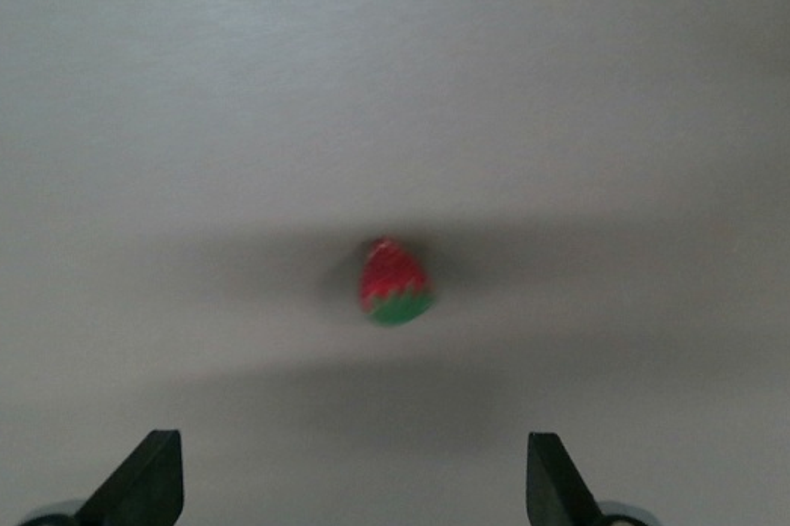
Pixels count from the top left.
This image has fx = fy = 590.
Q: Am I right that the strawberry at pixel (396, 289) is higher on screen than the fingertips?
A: yes
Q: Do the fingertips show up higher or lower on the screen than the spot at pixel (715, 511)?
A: higher
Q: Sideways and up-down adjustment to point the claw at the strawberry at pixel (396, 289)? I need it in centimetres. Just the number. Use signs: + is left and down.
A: [-1, -3]
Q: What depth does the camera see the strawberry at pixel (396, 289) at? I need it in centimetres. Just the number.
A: 23
